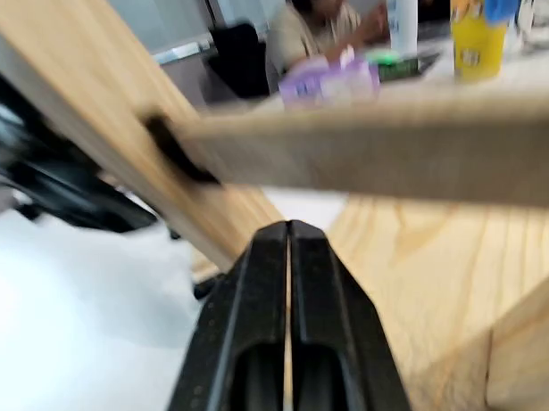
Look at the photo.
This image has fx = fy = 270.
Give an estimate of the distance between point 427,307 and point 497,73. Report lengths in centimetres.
About 50.9 cm apart.
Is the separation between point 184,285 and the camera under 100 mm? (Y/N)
N
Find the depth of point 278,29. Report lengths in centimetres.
That's 106.8 cm.
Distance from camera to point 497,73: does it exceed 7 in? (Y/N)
Y
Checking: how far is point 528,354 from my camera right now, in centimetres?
Estimated at 8.6 cm.
